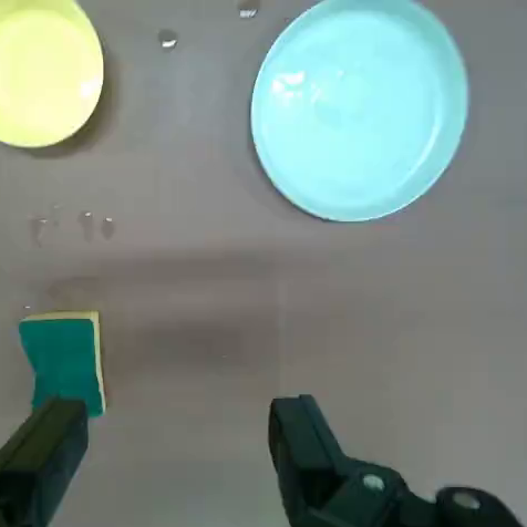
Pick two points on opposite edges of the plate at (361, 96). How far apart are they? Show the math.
Physical size ~ 18.3 cm
Edge pixels: (251, 110), (466, 110)
Size in pixels = 466 - 251 = 215 px
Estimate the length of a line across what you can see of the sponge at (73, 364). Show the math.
Physical size ~ 6.1 cm
Edge pixels: (33, 368), (100, 362)
Size in pixels = sqrt((100 - 33)**2 + (368 - 362)**2) = 67 px
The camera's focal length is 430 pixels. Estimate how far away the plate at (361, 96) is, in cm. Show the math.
Distance from the camera = focal length * physical size / size in pixels = 430 * 18.3 / 215 = 36.6 cm
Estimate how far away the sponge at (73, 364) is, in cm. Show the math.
Distance from the camera = focal length * physical size / size in pixels = 430 * 6.1 / 67 = 39.1 cm
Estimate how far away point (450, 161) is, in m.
0.390
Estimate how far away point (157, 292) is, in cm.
41.2
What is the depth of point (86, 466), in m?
0.455
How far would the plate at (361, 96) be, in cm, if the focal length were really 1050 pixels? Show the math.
Distance from the camera = focal length * physical size / size in pixels = 1050 * 18.3 / 215 = 89.4 cm
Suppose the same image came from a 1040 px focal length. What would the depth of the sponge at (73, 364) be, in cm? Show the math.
Distance from the camera = focal length * physical size / size in pixels = 1040 * 6.1 / 67 = 94.7 cm
